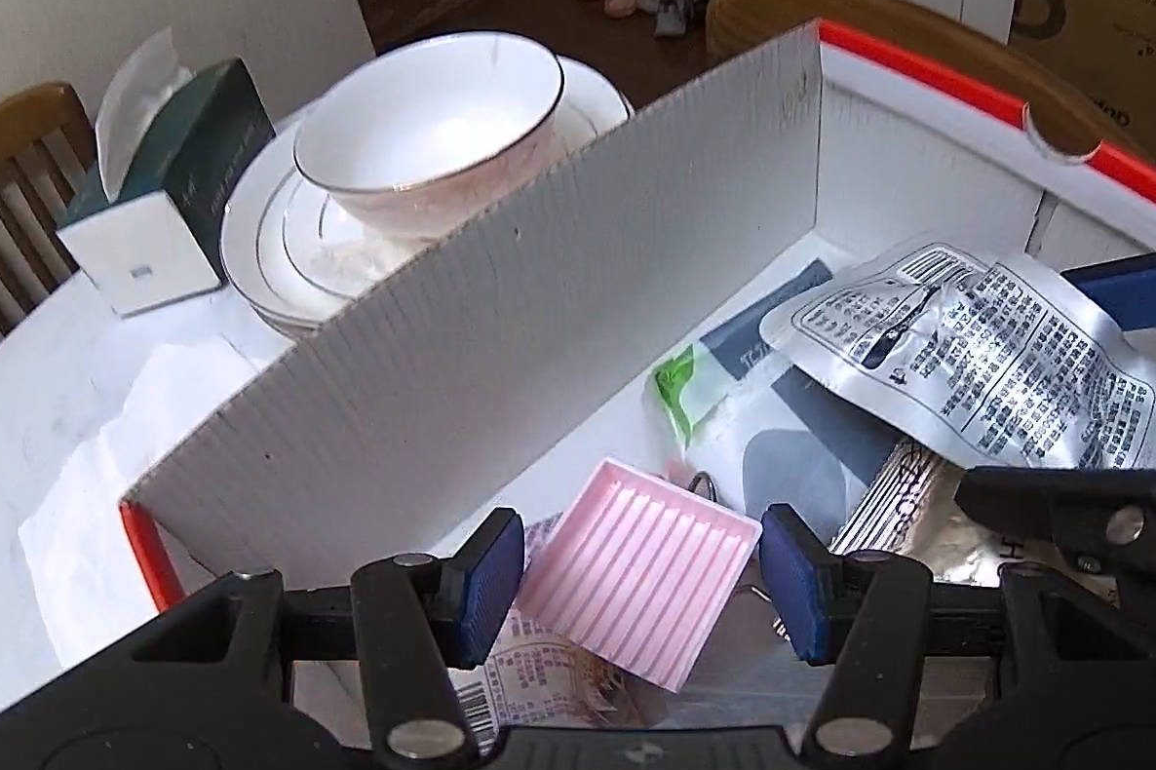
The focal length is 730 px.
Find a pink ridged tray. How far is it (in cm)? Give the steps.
Position in the image: (640, 563)
Edges: (557, 526), (720, 611)
Span in the image = sqrt((720 - 557)^2 + (611 - 526)^2) = 184 px
Actual span ≈ 4.2 cm
Distance from the camera = focal length * actual span / span in the image = 730 * 4.2 / 184 = 16.7 cm
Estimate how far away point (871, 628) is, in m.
0.082
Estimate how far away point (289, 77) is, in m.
1.054
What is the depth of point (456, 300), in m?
0.200
